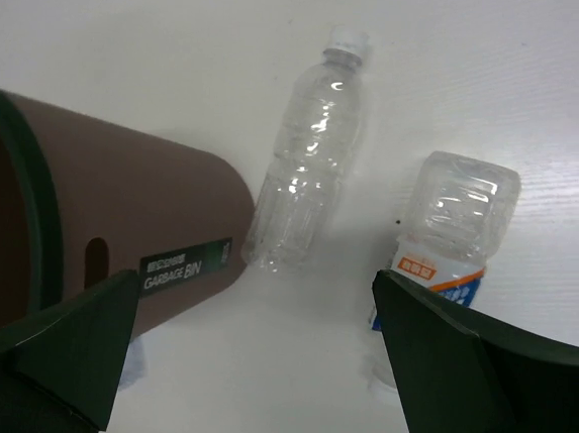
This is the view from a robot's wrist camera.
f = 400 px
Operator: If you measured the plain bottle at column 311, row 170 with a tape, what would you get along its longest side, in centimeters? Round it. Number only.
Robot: 20
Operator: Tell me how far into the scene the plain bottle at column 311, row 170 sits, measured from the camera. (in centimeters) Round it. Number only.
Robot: 33
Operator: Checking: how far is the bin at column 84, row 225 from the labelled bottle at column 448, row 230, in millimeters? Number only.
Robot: 236
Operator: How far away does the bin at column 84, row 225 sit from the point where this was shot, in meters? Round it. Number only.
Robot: 0.19
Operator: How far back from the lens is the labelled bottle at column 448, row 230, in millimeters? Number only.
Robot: 281
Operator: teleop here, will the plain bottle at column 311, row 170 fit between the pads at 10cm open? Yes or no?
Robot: Yes
